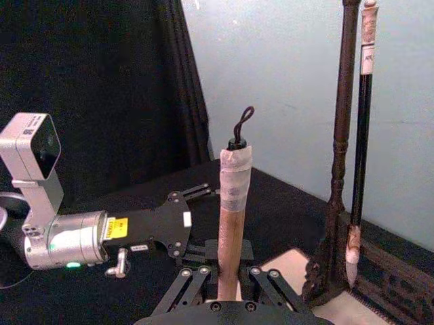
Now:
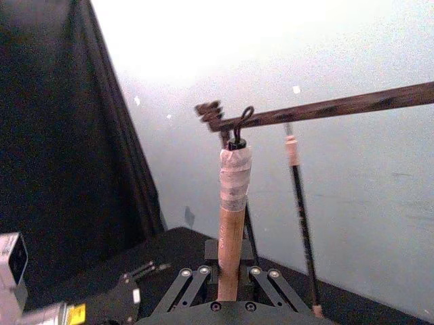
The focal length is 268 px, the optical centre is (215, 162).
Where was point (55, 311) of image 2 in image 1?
[95, 220]
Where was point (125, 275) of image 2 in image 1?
[174, 194]
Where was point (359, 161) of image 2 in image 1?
out of view
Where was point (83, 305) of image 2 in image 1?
[126, 218]
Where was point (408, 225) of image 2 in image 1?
out of view
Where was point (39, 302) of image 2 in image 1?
[87, 209]
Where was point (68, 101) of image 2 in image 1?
[119, 0]
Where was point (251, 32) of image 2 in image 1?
out of view
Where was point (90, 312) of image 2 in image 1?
[130, 226]
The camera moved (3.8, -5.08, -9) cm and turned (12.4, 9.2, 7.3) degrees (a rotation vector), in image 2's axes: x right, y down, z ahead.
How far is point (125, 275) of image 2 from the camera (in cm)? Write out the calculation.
In image 1: (174, 194)
Lens distortion: small
Without the rotation = (174, 194) rotated by (-12.4, -9.2, -7.3) degrees = (134, 266)
Parallax in x = 134 - 125 = 9 px, too small to triangulate
Estimated depth ~ 39.3 cm
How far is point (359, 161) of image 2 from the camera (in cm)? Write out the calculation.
In image 1: out of view, so can't triangulate
Estimated depth ~ 38.6 cm
